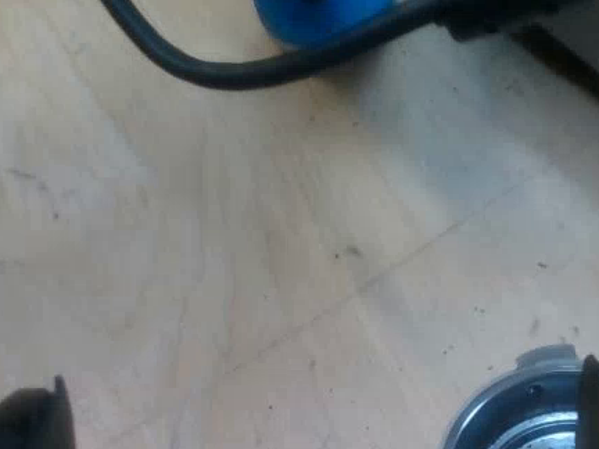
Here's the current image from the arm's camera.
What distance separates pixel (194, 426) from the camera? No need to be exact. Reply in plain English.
The camera sees pixel (194, 426) at a depth of 23 cm.
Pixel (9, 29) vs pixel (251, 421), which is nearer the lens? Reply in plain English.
Of pixel (251, 421) and pixel (9, 29), the one nearer the lens is pixel (251, 421).
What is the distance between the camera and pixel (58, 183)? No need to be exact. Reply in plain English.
Looking through the camera, pixel (58, 183) is about 29 cm away.
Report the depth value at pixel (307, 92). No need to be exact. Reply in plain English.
The distance from the camera to pixel (307, 92) is 30 cm.
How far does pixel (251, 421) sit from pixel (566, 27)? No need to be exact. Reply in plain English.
Straight-line distance, pixel (566, 27) to pixel (251, 421): 16 cm.
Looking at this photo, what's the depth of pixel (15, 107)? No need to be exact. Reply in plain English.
Pixel (15, 107) has a depth from the camera of 32 cm.
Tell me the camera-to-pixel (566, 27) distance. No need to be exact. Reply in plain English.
The z-distance from the camera to pixel (566, 27) is 27 cm.
